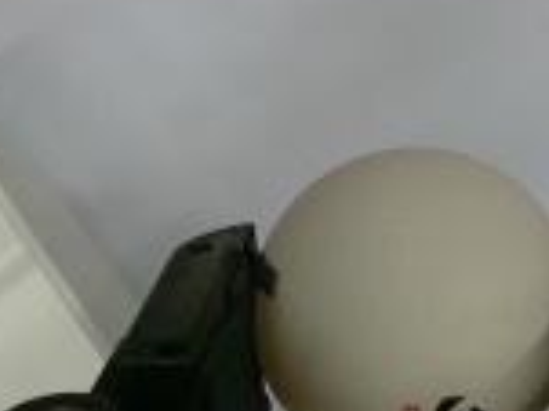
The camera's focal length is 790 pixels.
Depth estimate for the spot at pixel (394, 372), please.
It's 7.4 cm away.

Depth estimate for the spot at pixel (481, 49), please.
It's 27.8 cm away.

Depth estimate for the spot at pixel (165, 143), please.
It's 28.7 cm away.

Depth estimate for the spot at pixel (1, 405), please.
It's 26.9 cm away.

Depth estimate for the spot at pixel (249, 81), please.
It's 28.8 cm away.

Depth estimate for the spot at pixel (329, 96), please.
It's 28.2 cm away.

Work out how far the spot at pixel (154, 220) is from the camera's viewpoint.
28.0 cm, roughly.

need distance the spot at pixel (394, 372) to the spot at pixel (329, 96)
Best guess: 21.5 cm.

